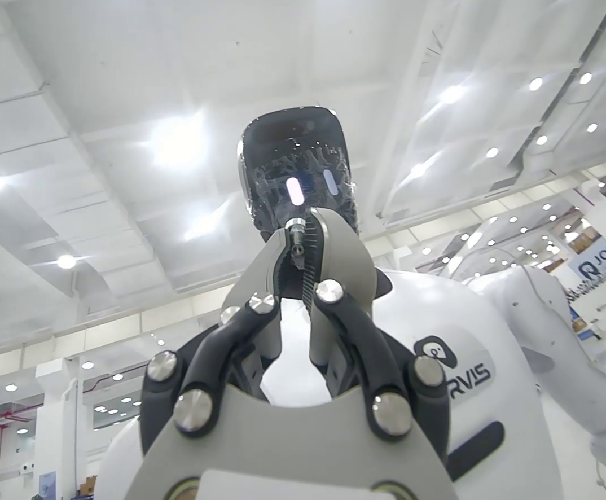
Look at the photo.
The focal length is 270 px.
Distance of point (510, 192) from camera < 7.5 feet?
No.
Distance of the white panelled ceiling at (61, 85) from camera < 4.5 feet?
No.
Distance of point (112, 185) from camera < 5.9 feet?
No.
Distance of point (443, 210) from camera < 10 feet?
No.
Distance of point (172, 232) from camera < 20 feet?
Yes.
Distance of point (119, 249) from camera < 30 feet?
Yes.
